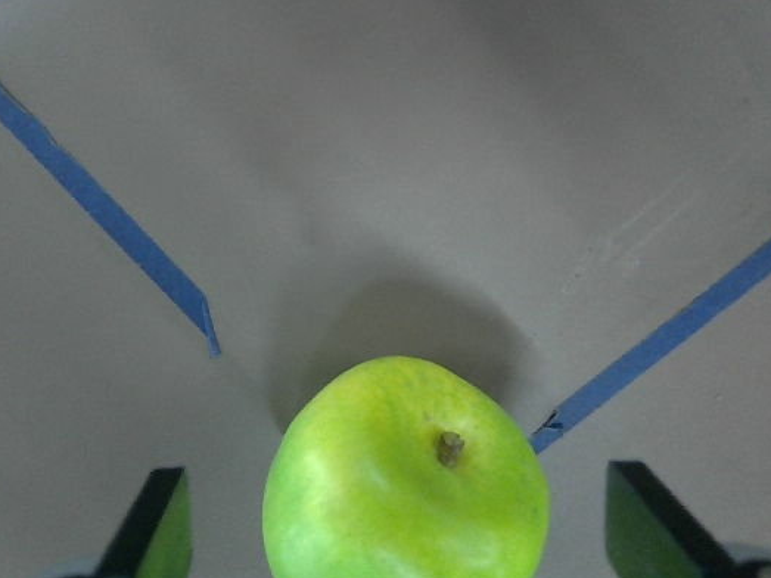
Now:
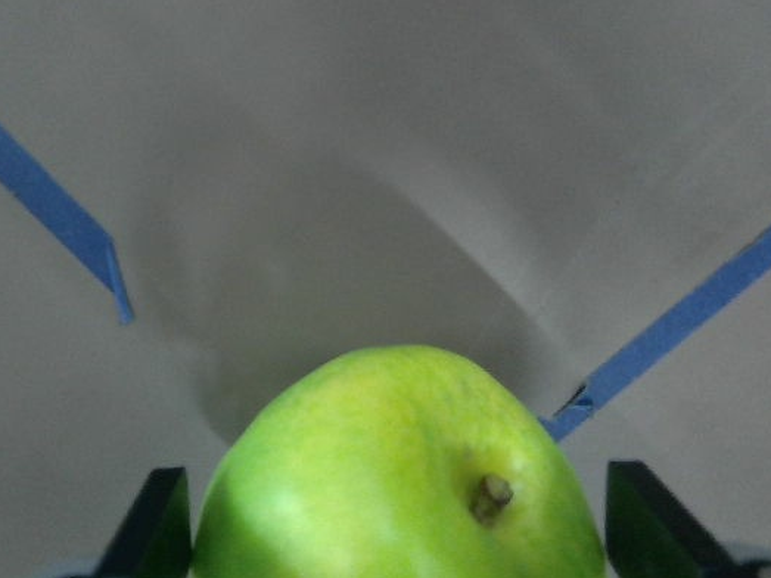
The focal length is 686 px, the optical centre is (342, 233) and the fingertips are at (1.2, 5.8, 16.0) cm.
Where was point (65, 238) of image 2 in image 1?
[174, 296]
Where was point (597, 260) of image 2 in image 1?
[563, 317]
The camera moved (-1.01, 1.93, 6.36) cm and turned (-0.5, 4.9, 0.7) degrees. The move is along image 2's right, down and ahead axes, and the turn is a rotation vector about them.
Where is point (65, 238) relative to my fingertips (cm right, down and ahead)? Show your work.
Match in image 1: (174, 296)
Lens distortion: small
Corrected for the turn = (174, 296) rotated by (0.5, -4.9, -0.7) degrees = (111, 294)
Parallax in y = 294 − 238 = 56 px
Pixels from centre = 294 − 233 = 61 px
Depth = (focal length × move down − pixels from centre × move ahead) / parallax = (686 × 1.93 − 61 × 6.36) / 56 = (1323.98 − 387.96) / 56 = 936.02 / 56 = 16.7 cm
Right of the camera = (x − centre x) × depth / focal length = (65 − 342) × 16.7 / 686 = -6.7 cm
Down from the camera = (y − centre y) × depth / focal length = (238 − 233) × 16.7 / 686 = 0.1 cm
Offset = (right, down, depth) − fingertips = (-6.7, 0.1, 16.7) − (1.2, 5.8, 16.0) = (-7.9, -5.7, 0.7) cm
Between the fingers? no
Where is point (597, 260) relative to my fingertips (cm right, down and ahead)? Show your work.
Match in image 1: (563, 317)
Lens distortion: small
Corrected for the turn = (563, 317) rotated by (0.5, -4.9, -0.7) degrees = (501, 307)
Parallax in x = 501 − 597 = -96 px
Pixels from centre = 501 − 342 = 159 px
Depth = (focal length × move right − pixels from centre × move ahead) / parallax = (686 × (-1.01) − 159 × 6.36) / (-96) = (-692.86 − 1011.24) / (-96) = -1704.1 / (-96) = 17.8 cm
Right of the camera = (x − centre x) × depth / focal length = (597 − 342) × 17.8 / 686 = 6.6 cm
Down from the camera = (y − centre y) × depth / focal length = (260 − 233) × 17.8 / 686 = 0.7 cm
Offset = (right, down, depth) − fingertips = (6.6, 0.7, 17.8) − (1.2, 5.8, 16.0) = (5.4, -5.1, 1.8) cm
Between the fingers? no
